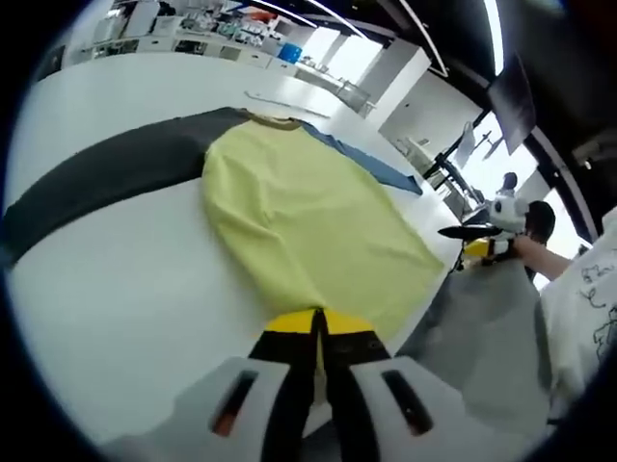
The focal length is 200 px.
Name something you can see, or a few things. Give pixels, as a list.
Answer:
- white table (115, 290)

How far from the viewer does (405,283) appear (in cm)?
25.8

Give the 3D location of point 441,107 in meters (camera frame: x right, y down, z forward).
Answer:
(3.100, -2.966, 3.748)

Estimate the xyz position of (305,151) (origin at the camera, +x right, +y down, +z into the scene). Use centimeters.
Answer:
(-2.2, -13.2, 34.7)

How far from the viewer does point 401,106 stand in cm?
440.6

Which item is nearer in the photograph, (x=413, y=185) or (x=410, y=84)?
(x=413, y=185)

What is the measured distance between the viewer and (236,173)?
0.214 meters

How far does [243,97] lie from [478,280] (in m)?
0.648

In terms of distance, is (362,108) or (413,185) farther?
(362,108)

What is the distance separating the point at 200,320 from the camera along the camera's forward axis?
0.114m

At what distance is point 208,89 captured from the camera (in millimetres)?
351

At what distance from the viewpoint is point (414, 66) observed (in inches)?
122.84

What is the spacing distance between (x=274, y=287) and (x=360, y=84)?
17.198 ft

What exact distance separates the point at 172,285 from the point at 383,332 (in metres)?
0.202

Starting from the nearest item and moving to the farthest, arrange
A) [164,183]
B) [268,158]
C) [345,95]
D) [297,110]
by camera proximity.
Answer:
[164,183] → [268,158] → [297,110] → [345,95]

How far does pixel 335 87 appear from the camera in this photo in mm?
2841

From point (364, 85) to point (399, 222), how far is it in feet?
16.065

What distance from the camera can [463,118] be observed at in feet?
11.338
